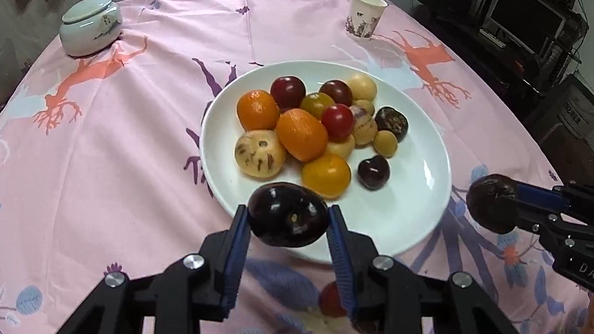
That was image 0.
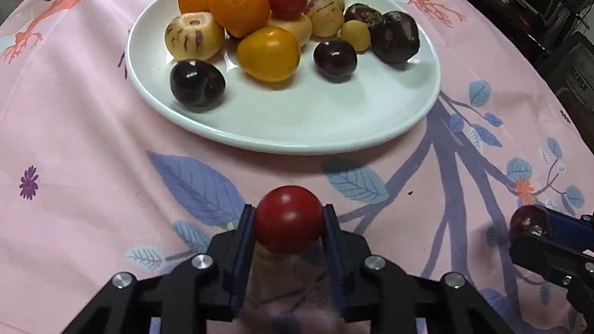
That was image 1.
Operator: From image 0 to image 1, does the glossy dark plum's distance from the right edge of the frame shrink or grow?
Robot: Grow.
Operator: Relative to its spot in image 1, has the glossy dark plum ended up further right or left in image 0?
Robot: Right.
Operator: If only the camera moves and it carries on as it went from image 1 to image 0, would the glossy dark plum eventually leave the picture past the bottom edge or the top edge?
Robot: The bottom edge.
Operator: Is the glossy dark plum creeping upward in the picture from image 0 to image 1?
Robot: Yes.
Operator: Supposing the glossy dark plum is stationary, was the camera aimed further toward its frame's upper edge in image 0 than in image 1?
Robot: Yes.
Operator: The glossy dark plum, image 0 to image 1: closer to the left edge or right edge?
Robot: Left edge.
